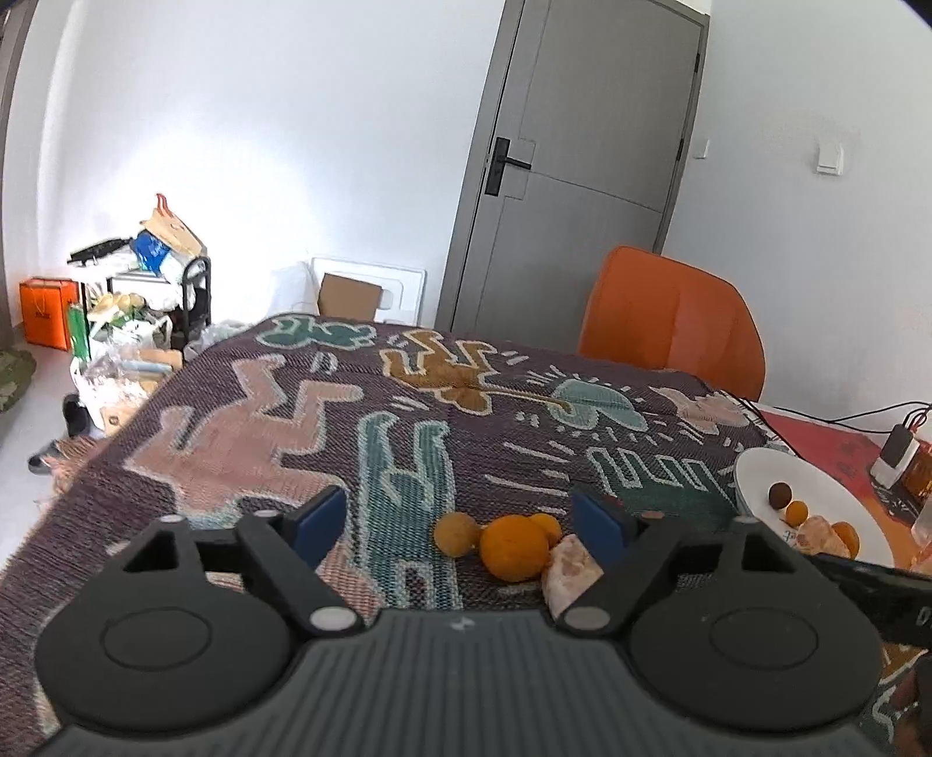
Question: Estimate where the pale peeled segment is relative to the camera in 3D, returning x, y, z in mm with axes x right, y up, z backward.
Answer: (60, -102, -219)

